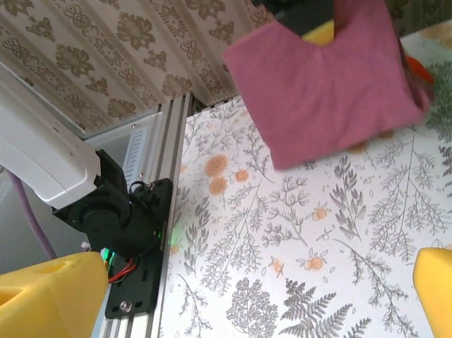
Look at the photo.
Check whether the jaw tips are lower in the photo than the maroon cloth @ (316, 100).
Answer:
yes
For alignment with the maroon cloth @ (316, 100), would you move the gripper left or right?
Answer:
right
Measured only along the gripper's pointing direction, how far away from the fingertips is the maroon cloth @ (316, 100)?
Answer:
10.9 in
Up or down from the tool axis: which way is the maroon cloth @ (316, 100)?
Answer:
down
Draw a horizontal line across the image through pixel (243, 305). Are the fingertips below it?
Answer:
no
